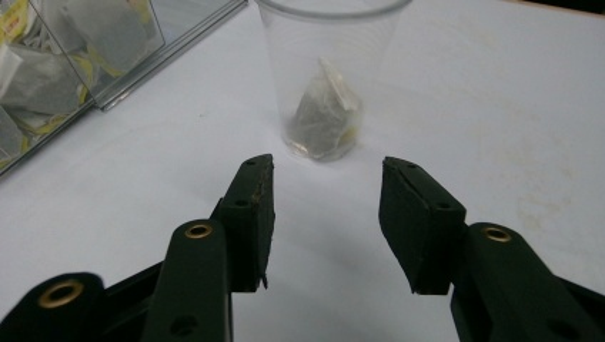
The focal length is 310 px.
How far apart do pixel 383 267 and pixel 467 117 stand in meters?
0.132

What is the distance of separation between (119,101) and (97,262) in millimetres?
124

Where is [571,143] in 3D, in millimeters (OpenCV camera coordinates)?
(179, -18, 204)

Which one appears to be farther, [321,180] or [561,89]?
[561,89]

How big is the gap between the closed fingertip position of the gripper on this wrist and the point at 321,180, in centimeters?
7.2

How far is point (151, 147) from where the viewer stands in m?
0.198

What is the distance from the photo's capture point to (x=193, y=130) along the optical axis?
0.208 m

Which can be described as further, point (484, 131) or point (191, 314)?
point (484, 131)

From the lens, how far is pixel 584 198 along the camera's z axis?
0.178 m

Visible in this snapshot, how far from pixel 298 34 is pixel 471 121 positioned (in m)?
0.150

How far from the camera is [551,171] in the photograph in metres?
0.190

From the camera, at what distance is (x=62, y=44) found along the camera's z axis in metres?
0.180

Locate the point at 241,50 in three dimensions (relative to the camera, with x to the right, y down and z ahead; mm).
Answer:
(-52, -103, 266)

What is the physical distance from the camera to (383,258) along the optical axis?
156 millimetres

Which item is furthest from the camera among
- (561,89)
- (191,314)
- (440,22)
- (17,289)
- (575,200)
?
(440,22)

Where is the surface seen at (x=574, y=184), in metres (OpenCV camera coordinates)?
(0.163, 0.008, 0.185)

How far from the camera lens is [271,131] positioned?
20.8cm

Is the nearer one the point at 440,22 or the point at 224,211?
the point at 224,211

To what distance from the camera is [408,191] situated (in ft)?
0.270

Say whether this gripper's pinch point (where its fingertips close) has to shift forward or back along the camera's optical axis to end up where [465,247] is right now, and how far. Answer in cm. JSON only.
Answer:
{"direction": "back", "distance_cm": 4.3}

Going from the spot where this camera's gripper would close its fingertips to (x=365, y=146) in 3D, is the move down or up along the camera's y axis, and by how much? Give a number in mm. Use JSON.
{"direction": "up", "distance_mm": 23}

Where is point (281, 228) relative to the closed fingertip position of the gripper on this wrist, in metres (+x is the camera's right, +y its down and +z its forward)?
(-0.020, 0.024, 0.053)

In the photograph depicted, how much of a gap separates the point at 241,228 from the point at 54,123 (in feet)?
0.633

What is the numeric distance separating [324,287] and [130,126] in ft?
0.544

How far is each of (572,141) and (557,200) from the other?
2.22 inches

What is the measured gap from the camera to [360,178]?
18.5cm

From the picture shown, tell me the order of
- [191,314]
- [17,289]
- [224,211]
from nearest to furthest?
[191,314] < [224,211] < [17,289]
